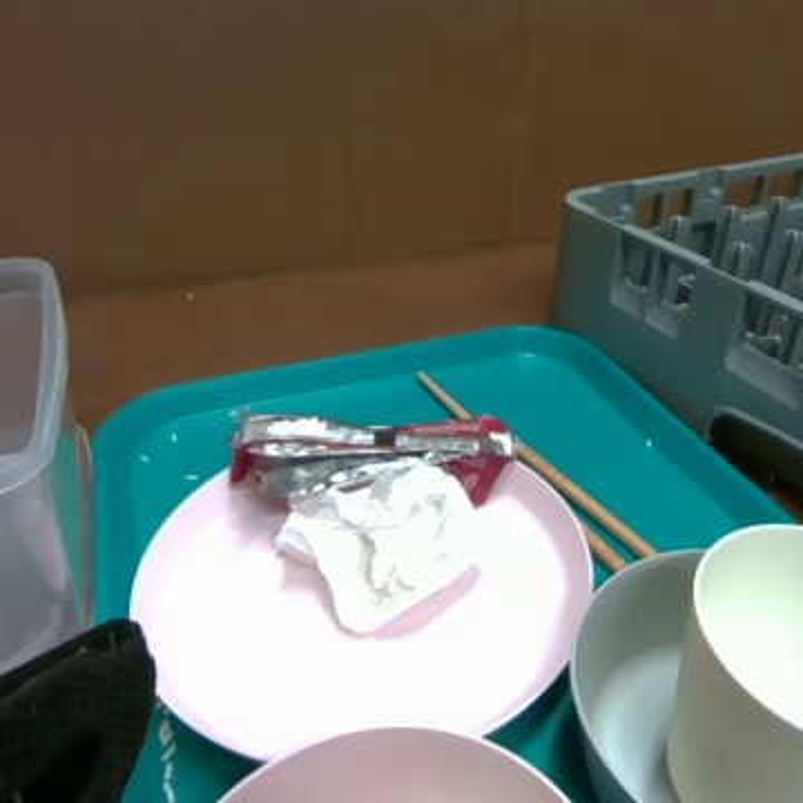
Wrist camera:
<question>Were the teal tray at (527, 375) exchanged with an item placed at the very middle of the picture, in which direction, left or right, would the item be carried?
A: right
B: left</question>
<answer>A</answer>
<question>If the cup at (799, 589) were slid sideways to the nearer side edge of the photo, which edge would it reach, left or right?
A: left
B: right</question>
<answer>B</answer>
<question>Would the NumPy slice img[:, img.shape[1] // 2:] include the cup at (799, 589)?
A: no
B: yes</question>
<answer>B</answer>
